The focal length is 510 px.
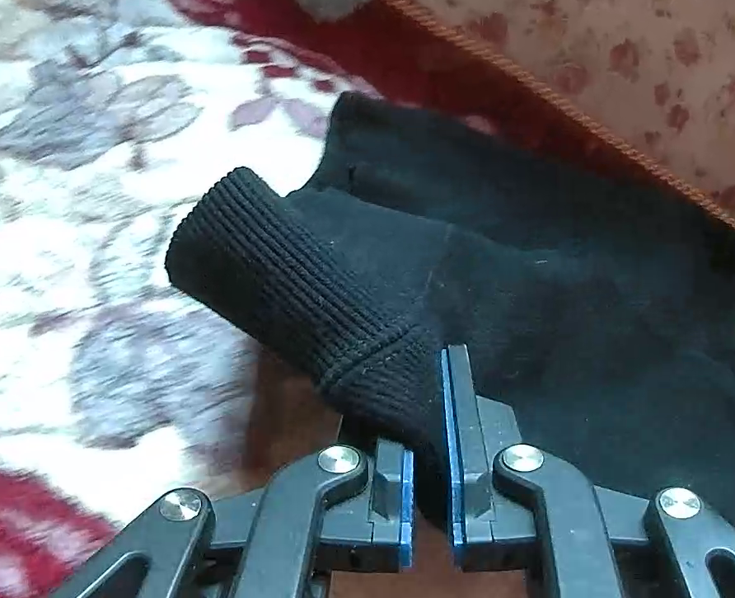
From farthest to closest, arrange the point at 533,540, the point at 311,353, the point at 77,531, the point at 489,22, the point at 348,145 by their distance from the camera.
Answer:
the point at 489,22 → the point at 348,145 → the point at 77,531 → the point at 311,353 → the point at 533,540

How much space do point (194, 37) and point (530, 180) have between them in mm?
273

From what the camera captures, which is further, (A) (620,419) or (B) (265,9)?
(B) (265,9)

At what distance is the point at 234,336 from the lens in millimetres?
195

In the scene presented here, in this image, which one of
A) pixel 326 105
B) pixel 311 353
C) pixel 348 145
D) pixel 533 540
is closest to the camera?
pixel 533 540

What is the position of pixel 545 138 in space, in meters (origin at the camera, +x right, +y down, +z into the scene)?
(0.140, -0.127, 0.372)

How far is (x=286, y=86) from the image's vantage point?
0.317 meters

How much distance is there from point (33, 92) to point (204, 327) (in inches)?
8.26

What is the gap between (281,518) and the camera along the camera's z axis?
0.072 metres

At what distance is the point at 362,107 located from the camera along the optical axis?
0.811ft

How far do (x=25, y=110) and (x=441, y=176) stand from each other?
25.1 centimetres

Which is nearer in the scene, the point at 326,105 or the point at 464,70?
the point at 326,105

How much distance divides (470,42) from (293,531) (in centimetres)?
39.3

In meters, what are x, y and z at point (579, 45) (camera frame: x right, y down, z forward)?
(0.169, -0.202, 0.346)

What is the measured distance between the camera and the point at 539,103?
0.369 m

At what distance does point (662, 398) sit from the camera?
168 millimetres

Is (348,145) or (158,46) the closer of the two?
(348,145)

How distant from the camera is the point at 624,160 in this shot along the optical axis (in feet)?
1.212

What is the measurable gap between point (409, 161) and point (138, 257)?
0.133 metres

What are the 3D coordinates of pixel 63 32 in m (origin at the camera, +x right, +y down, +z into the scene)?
(-0.224, -0.178, 0.277)

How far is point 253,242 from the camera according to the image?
0.344ft

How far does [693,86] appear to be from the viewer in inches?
13.10

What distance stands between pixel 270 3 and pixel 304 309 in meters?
0.363
